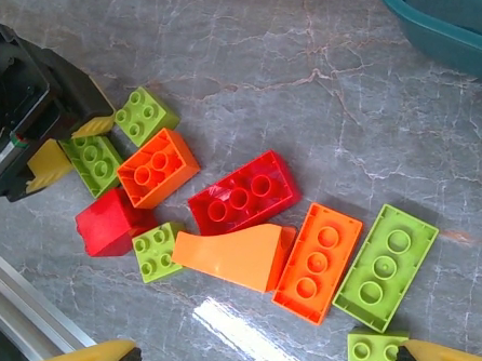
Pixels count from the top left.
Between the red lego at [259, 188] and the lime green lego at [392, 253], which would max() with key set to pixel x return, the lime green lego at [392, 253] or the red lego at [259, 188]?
the lime green lego

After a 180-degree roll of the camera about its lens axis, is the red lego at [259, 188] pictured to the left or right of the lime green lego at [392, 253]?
right

